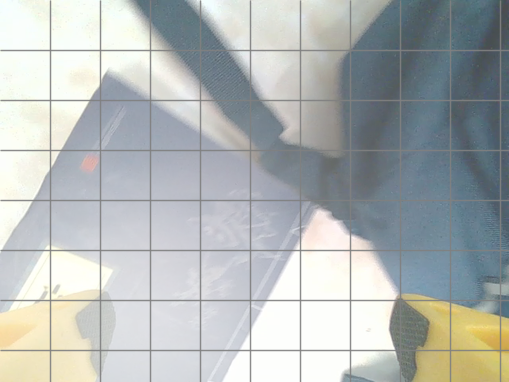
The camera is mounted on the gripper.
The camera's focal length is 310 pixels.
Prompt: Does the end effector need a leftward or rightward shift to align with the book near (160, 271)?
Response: Left.

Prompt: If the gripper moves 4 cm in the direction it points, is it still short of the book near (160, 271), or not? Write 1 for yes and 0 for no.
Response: 1

